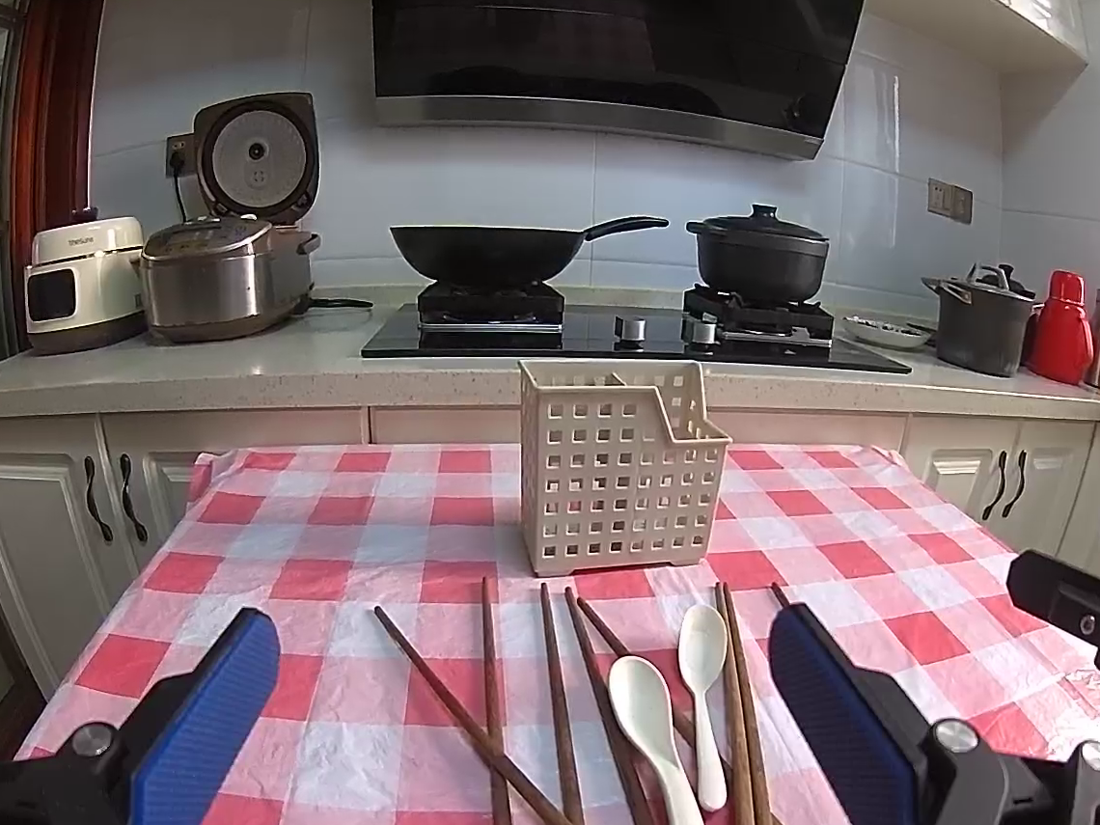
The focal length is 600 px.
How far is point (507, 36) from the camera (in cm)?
87.0
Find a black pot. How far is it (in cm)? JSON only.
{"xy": [759, 258], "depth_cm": 85.2}
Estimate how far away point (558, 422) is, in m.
0.40
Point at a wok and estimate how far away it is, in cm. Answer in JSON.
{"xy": [481, 258], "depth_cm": 82.2}
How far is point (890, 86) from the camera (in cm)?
107.5
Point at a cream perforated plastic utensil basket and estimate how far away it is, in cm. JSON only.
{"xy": [620, 445], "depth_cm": 40.9}
